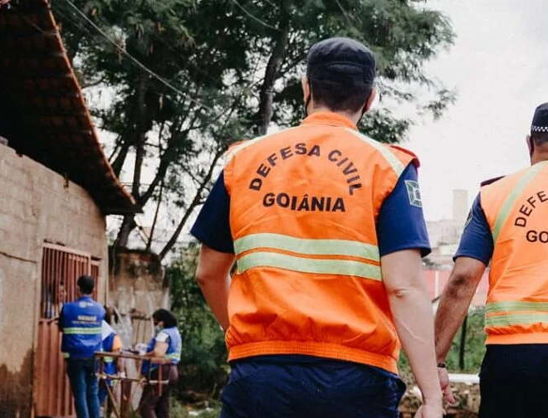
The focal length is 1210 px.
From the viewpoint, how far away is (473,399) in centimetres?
2114

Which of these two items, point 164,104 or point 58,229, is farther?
point 164,104

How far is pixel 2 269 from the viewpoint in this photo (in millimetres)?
13367

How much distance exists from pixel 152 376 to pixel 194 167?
958cm

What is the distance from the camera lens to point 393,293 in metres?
3.17

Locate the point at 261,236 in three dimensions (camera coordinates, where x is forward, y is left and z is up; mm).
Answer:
(3230, 34, -74)

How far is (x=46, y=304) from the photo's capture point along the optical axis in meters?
15.1

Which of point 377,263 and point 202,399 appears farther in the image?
point 202,399

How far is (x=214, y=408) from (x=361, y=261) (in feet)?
60.0

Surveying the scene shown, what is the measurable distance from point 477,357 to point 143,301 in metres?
11.2

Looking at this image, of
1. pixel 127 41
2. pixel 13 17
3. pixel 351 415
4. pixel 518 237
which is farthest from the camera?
pixel 127 41

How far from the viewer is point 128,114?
23302mm

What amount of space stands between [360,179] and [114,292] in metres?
18.0

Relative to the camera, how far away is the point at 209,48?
934 inches

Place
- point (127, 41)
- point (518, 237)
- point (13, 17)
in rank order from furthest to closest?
point (127, 41)
point (13, 17)
point (518, 237)

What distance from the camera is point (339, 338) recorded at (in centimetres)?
309

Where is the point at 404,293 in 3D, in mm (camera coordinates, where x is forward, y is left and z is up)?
(3154, -341, -220)

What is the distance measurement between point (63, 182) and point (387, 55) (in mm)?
9168

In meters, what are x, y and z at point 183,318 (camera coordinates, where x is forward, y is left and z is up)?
(25.07, 1.86, -2.25)

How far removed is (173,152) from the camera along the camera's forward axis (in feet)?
76.8

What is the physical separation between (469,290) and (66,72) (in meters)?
10.6

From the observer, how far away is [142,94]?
2263cm

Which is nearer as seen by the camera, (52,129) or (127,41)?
(52,129)
